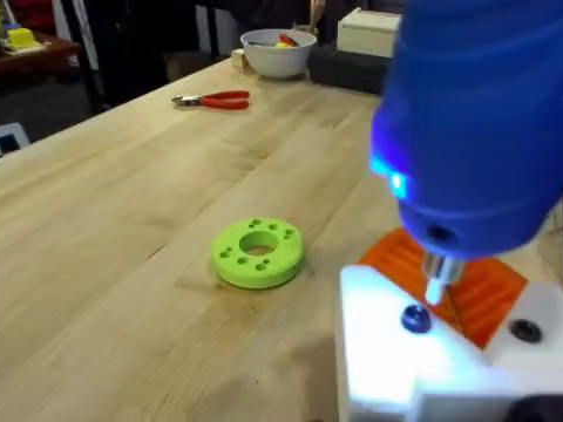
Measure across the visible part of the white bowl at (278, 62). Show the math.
Actual size ~ 12.3 cm
Opposite edges: (245, 53), (309, 53)
Size in pixels = 309 - 245 = 64 px
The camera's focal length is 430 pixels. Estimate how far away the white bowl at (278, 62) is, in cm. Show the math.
Distance = focal length * actual size / size in pixels = 430 * 12.3 / 64 = 82.6 cm
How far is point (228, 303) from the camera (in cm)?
37.6
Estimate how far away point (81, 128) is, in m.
0.653
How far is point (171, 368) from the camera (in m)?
0.321
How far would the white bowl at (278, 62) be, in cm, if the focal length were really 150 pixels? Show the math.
Distance = focal length * actual size / size in pixels = 150 * 12.3 / 64 = 28.8 cm
